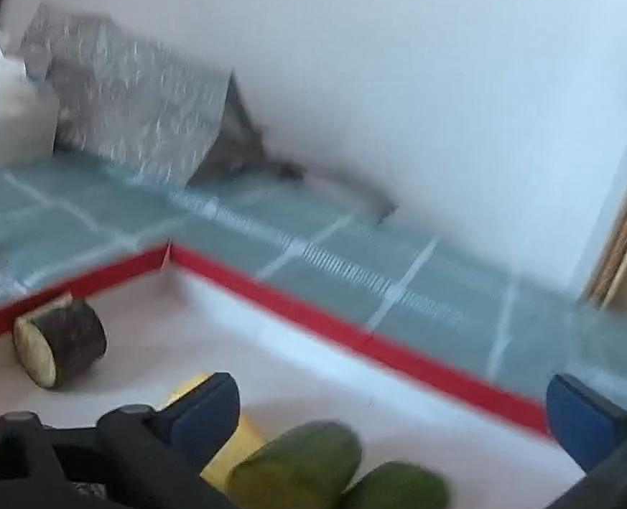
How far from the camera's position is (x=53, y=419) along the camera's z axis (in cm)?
20.9

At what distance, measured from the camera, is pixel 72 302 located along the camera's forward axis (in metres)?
0.235

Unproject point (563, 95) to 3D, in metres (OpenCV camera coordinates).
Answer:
(0.322, -0.210, 0.623)

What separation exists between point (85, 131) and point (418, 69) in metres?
0.436

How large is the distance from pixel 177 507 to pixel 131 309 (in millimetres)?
250

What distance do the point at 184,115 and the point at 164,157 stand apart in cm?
4.4

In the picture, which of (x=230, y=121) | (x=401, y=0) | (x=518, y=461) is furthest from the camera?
(x=401, y=0)

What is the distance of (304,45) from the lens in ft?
2.419

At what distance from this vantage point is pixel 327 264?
0.436 m

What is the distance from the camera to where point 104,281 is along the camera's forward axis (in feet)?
0.914

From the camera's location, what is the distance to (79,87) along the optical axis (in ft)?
1.648

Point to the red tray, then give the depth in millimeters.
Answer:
(442, 377), 271 millimeters

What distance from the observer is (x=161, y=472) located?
0.072m

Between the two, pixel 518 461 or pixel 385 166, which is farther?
pixel 385 166

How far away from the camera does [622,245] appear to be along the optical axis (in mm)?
550

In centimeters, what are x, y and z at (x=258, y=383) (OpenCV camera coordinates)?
(-2.9, 6.7, 27.3)

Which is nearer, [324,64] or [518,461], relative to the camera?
[518,461]

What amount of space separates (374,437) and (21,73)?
1.417 ft
